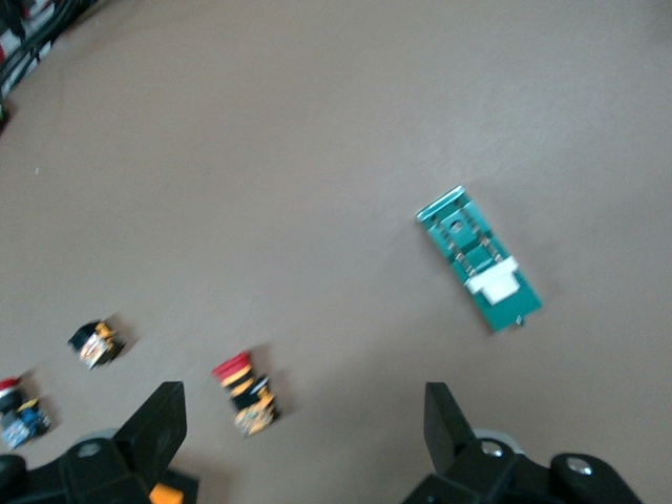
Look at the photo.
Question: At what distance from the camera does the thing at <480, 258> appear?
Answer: 32.8 centimeters or so.

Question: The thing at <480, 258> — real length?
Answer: My estimate is 12.2 centimeters.

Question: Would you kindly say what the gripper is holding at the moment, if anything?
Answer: The gripper does not appear to be holding anything.

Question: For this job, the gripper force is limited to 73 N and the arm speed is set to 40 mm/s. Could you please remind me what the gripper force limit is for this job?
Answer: The gripper force limit is 73 N.

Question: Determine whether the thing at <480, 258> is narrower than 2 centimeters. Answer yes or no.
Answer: No

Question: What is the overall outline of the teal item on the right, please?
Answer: A long rectangle

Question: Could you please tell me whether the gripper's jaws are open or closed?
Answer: Open, with a wide gap

